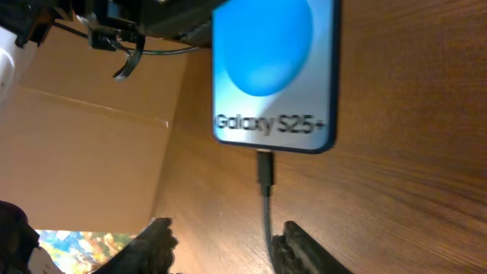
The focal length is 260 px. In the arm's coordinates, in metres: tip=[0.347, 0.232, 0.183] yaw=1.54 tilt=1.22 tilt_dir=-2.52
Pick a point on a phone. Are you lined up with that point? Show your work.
Phone: at (275, 34)
Where the gripper would land, going straight down: (461, 243)
Offset right in the image ≈ 0.014 m (measured parallel to the ground, though from here the point appears left of the landing spot)
Offset up in the image ≈ 0.092 m
Image right, in the arm's axes = (cos(yaw), sin(yaw)) = (cos(1.54), sin(1.54)) = (0.031, 1.000)
Image up, in the arm's axes = (-sin(yaw), cos(yaw)) = (-1.000, 0.031)
Move = offset right × image right + offset up × image up = 0.014 × (0.031, 1.000) + 0.092 × (-1.000, 0.031) = (-0.092, 0.017) m
Target = tip + move = (0.347, 0.232) + (-0.092, 0.017) = (0.255, 0.249) m
Distance to move = √((-0.092)² + 0.017²) = 0.094 m
Lined up (within 0.02 m)? 0.094 ≥ 0.02, so no
